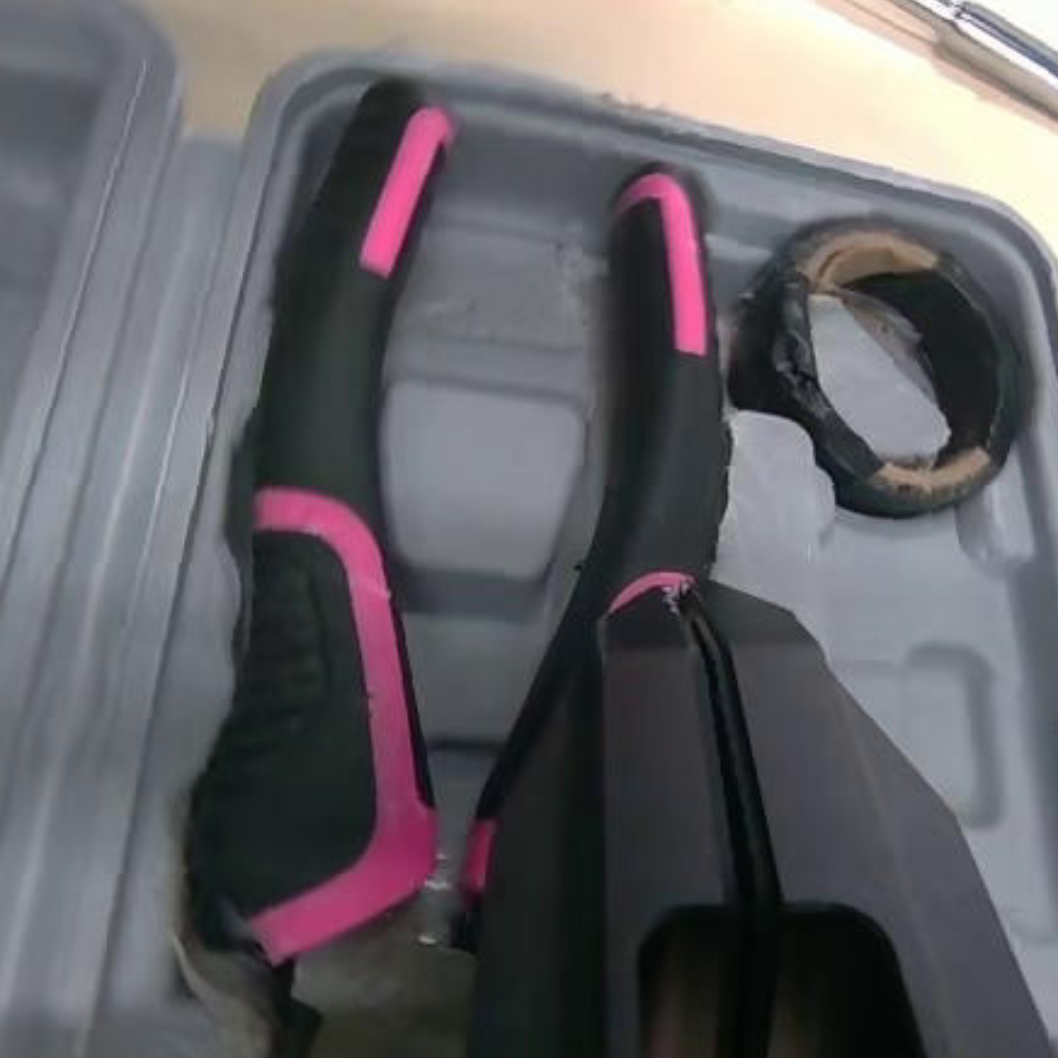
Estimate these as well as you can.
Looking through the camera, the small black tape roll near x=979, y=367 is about 0.14 metres away.
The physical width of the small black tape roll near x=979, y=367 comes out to 0.04 metres.
